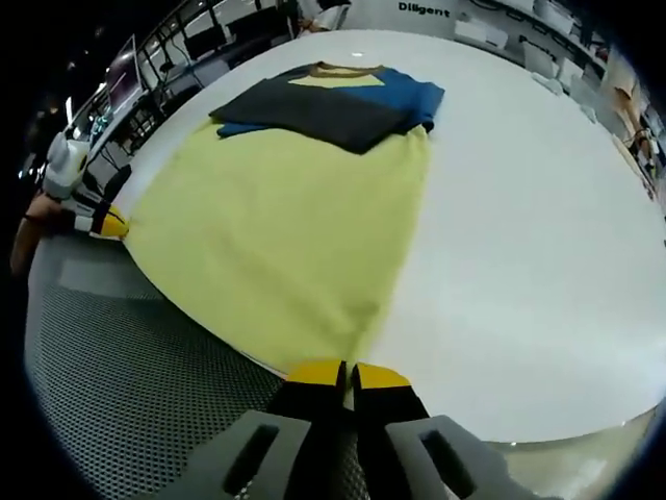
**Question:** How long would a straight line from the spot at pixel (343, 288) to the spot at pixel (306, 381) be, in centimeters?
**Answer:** Best guess: 6.5 cm.

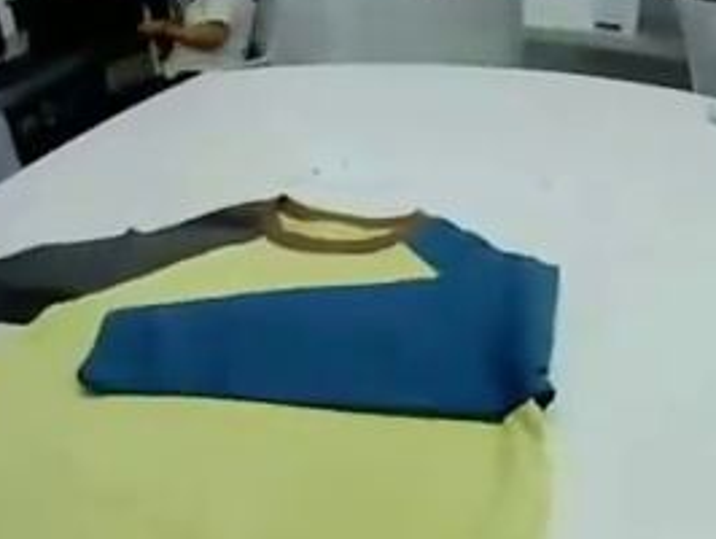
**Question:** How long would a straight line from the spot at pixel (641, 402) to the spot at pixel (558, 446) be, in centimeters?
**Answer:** Best guess: 6.4 cm.

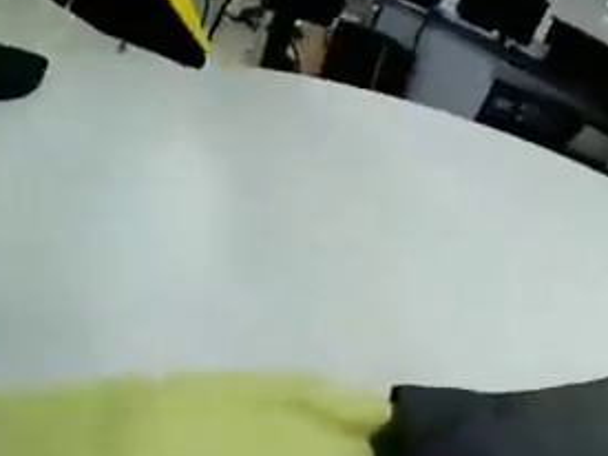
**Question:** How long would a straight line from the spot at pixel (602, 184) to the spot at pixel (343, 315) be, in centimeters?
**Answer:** Best guess: 59.7 cm.

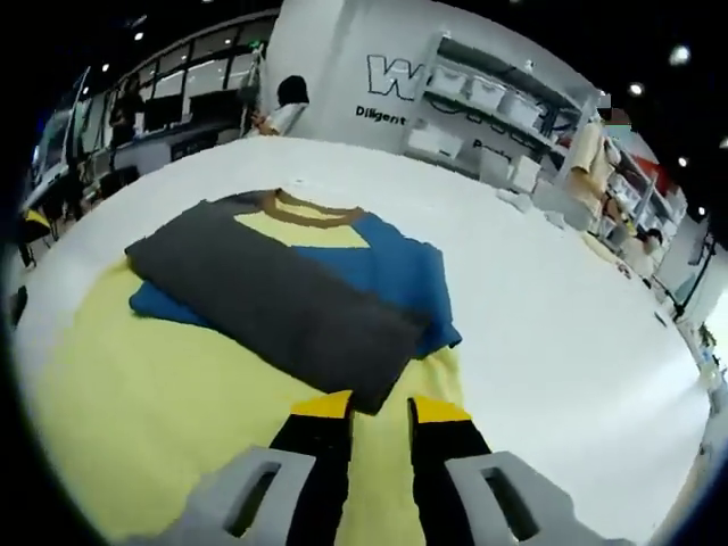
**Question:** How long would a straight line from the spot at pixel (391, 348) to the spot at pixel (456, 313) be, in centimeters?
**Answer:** Best guess: 8.4 cm.

